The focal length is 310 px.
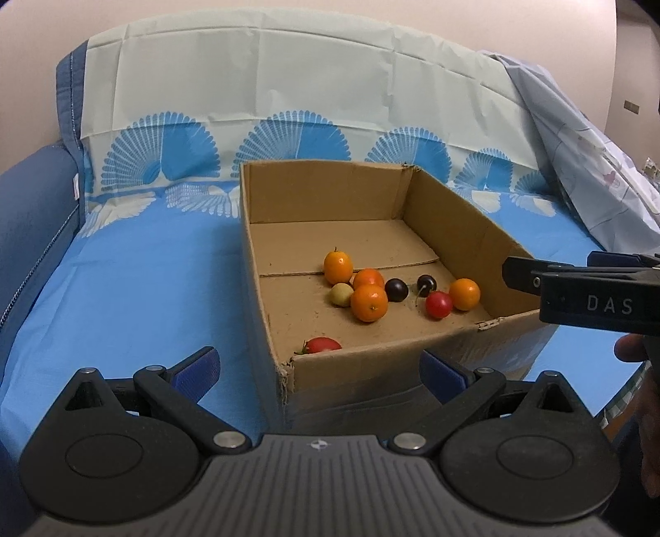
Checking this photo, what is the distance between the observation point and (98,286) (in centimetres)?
36.2

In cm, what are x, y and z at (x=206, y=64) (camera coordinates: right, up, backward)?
(-24.4, 44.8, -50.2)

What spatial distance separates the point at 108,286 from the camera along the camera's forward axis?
1.203ft

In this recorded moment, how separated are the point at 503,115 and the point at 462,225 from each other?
2.243 ft

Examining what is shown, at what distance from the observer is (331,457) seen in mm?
55

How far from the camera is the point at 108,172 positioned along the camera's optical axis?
1.706ft

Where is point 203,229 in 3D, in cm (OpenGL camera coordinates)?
(-20.4, 8.2, -50.1)

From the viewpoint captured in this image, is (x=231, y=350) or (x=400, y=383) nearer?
(x=400, y=383)

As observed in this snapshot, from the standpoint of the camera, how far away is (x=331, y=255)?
372 mm

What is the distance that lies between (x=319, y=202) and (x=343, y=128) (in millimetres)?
293

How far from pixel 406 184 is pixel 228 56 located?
1.522ft

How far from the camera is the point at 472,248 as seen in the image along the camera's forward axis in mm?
375

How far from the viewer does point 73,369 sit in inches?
9.88

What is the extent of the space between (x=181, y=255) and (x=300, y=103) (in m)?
0.421

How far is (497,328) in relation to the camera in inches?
7.74

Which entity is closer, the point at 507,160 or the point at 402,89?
the point at 402,89

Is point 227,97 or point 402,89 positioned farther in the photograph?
point 402,89

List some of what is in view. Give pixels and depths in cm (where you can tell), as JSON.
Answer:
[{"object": "red fruit", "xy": [322, 345]}, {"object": "pale round fruit", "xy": [341, 294], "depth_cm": 34.4}, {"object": "blue patterned cover", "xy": [136, 289], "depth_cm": 37.0}, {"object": "red cherry tomato", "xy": [438, 305], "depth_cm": 33.0}, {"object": "open cardboard box", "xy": [453, 351]}]
